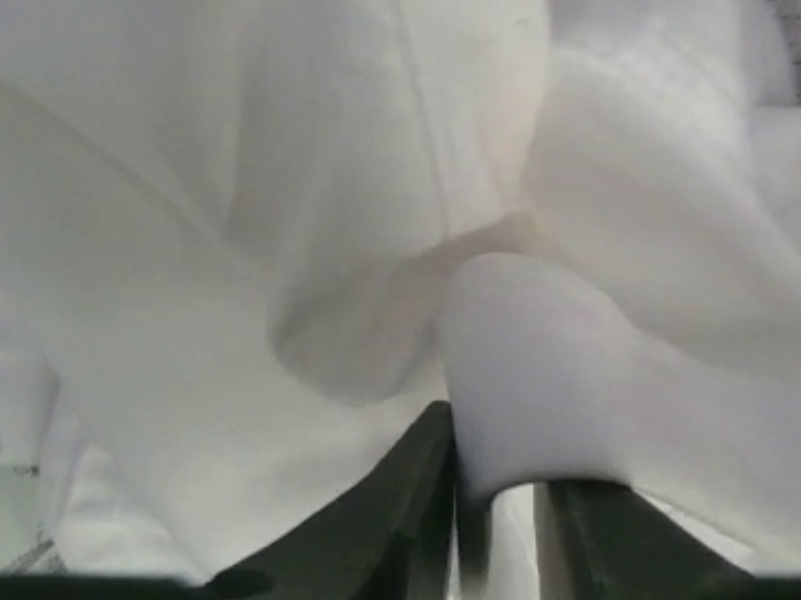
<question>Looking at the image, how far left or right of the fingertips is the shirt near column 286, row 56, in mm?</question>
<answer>Left by 30 millimetres</answer>
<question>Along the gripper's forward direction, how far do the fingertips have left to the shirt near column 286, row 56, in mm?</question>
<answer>31 millimetres</answer>
